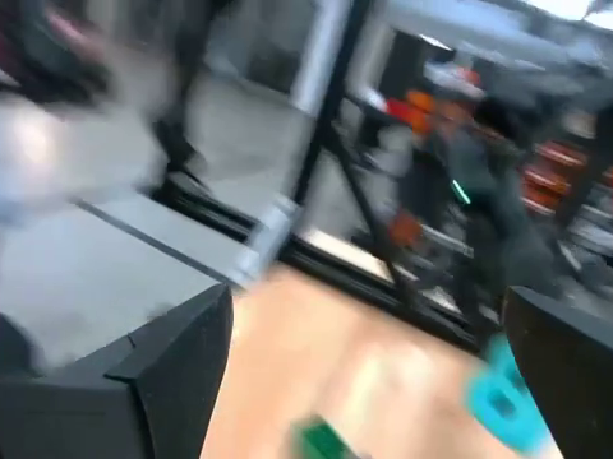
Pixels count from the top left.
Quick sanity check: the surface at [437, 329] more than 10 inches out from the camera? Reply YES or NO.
YES
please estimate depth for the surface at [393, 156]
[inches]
About 103.9 inches
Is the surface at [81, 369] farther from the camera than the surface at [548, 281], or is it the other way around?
The surface at [548, 281]
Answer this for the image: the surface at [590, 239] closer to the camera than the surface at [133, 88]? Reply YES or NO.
YES
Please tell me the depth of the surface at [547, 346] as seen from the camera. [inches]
About 3.3 inches
